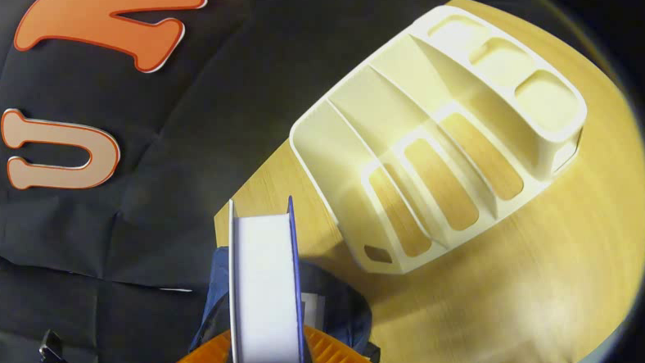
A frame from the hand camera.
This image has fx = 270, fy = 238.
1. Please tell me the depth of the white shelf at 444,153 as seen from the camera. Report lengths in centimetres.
About 39.7 cm.
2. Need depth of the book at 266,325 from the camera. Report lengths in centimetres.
About 8.9 cm.
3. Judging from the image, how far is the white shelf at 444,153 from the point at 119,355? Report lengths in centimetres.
About 104.5 cm.
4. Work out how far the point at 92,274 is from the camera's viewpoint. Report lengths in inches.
About 21.8 in.
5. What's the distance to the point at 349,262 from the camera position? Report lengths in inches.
About 17.5 in.
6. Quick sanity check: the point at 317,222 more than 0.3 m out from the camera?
Yes.
